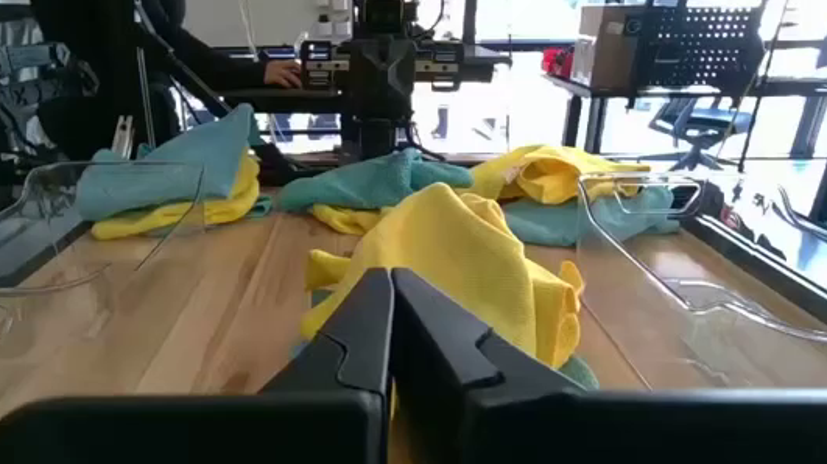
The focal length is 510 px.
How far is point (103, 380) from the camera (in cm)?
36.3
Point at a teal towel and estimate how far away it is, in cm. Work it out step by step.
Pixel: (366, 186)
Opposite edges: (280, 208), (447, 165)
Size in pixels = sqrt((447 - 280)^2 + (208 - 165)^2) = 172 px
True size: about 22.4 cm
Depth = focal length * true size / size in pixels = 510 * 22.4 / 172 = 66.4 cm
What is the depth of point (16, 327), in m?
0.417
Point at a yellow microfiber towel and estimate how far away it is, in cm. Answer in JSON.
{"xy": [536, 172], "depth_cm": 62.6}
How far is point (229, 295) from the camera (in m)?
0.475
